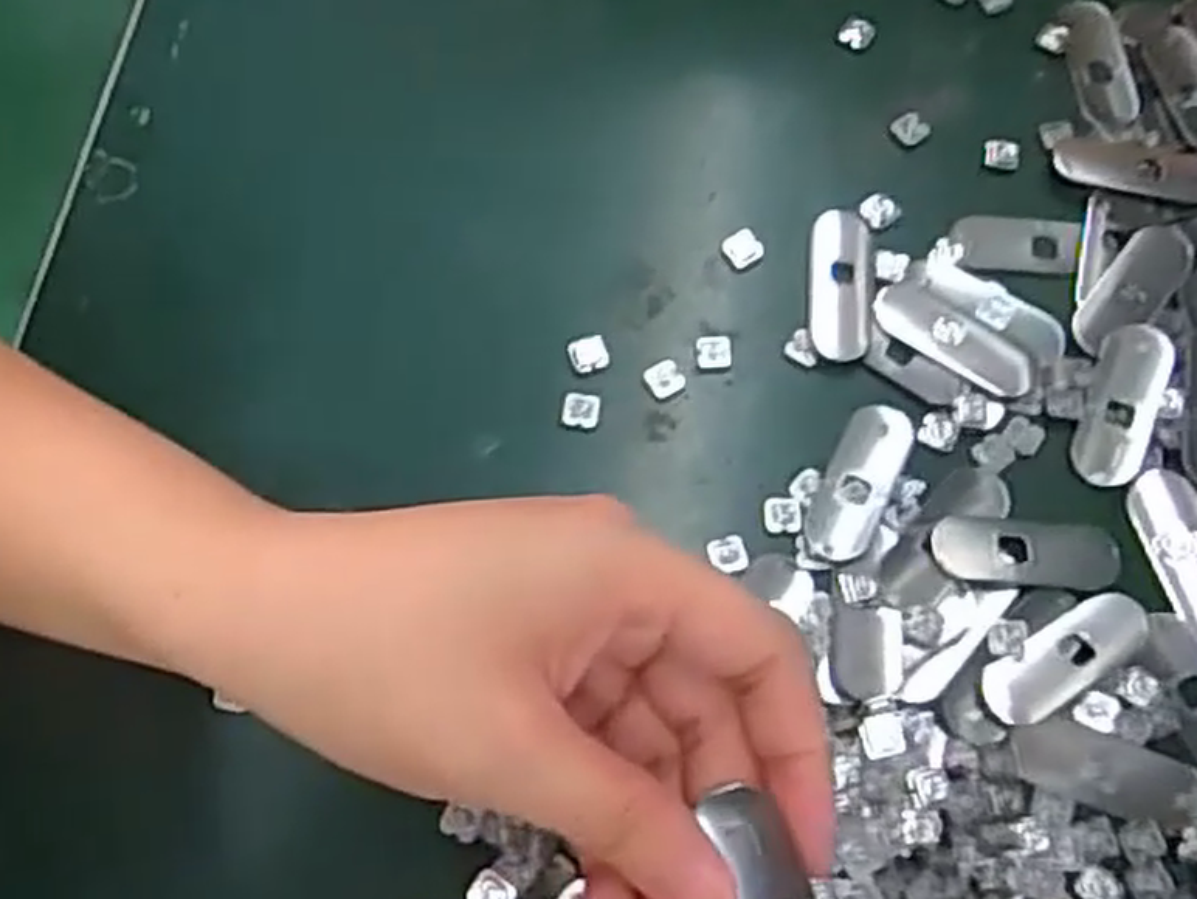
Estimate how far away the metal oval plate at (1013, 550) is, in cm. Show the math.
Edge pixels: (929, 548), (1121, 560)
True size ≈ 5.2 cm
Apparent size = √((1121 − 929)² + (560 − 548)²) = 192 px
Focal length ≈ 1140 px
Depth = focal length × true size ÷ apparent size = 1140 × 5.2 ÷ 192 = 30.9 cm
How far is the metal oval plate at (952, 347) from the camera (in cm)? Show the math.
Edge pixels: (877, 294), (1032, 385)
True size ≈ 5.3 cm
Apparent size = √((1032 − 877)² + (385 − 294)²) = 180 px
Depth = focal length × true size ÷ apparent size = 1140 × 5.3 ÷ 180 = 33.6 cm
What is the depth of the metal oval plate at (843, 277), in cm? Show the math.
Edge pixels: (842, 209), (837, 364)
True size ≈ 4.6 cm
Apparent size = √((842 − 837)² + (364 − 209)²) = 155 px
Depth = focal length × true size ÷ apparent size = 1140 × 4.6 ÷ 155 = 33.8 cm
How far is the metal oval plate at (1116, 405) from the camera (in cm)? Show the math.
Edge pixels: (1148, 324), (1095, 487)
True size ≈ 4.9 cm
Apparent size = √((1148 − 1095)² + (487 − 324)²) = 171 px
Depth = focal length × true size ÷ apparent size = 1140 × 4.9 ÷ 171 = 32.7 cm
